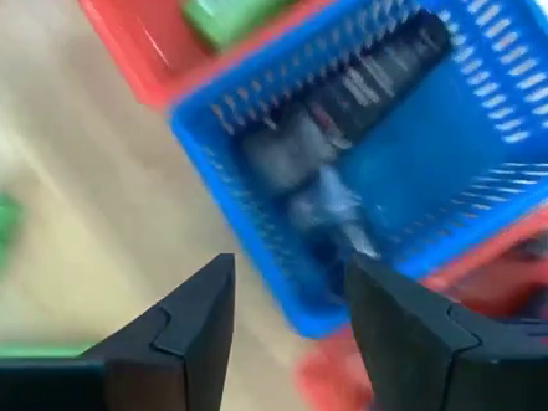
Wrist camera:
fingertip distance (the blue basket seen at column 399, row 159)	0.133 meters
